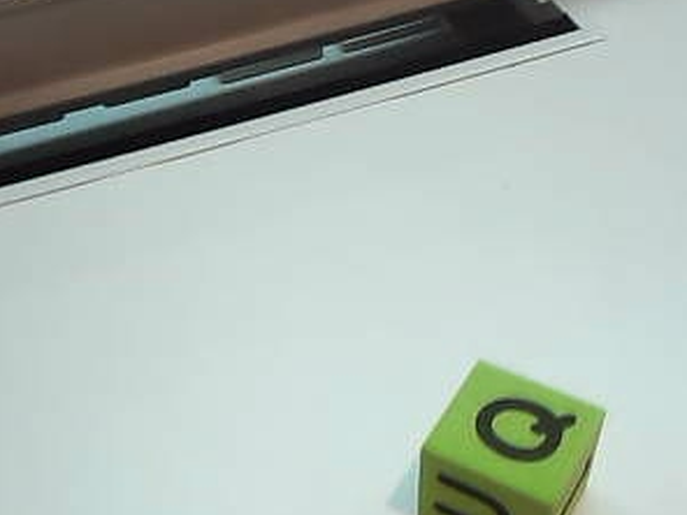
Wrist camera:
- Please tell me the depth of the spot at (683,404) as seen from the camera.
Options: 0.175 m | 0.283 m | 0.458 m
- 0.458 m
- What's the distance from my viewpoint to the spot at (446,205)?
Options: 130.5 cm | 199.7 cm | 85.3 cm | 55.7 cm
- 55.7 cm
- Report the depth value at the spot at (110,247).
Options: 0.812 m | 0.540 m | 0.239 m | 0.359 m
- 0.540 m
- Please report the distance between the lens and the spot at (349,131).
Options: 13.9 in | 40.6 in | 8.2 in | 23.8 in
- 23.8 in
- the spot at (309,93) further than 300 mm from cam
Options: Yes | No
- Yes
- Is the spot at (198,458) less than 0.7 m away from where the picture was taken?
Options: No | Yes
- Yes
